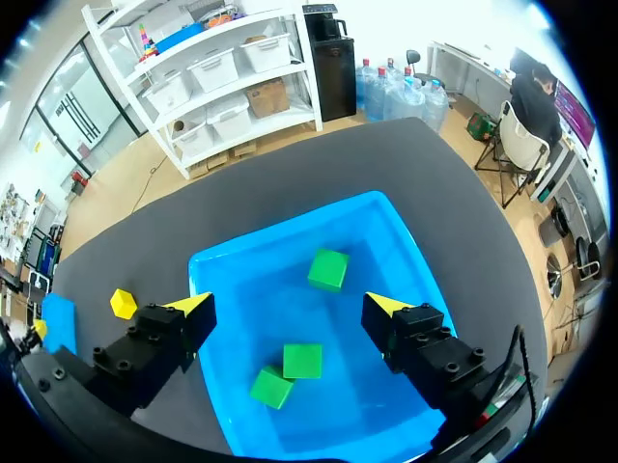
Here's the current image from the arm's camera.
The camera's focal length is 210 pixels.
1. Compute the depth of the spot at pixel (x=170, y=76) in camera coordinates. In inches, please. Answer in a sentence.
I'd estimate 34.0 inches.
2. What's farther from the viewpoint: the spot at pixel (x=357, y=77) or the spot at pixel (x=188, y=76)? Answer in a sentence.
My answer is the spot at pixel (x=357, y=77).
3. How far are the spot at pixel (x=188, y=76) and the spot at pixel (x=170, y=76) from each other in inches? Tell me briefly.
Close to 5.3 inches.
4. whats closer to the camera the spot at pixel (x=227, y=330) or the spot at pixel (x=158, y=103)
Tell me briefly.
The spot at pixel (x=227, y=330).
